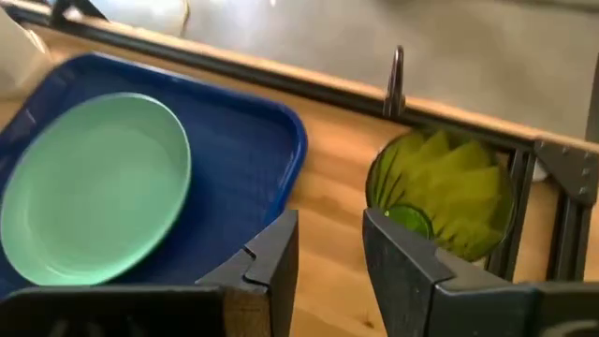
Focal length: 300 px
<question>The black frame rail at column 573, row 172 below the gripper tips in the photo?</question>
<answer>No.</answer>
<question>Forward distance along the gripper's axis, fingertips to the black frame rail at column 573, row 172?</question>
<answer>19.6cm.</answer>
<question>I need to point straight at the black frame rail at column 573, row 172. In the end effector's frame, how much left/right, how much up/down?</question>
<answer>Right: 27.0cm / down: 5.7cm.</answer>
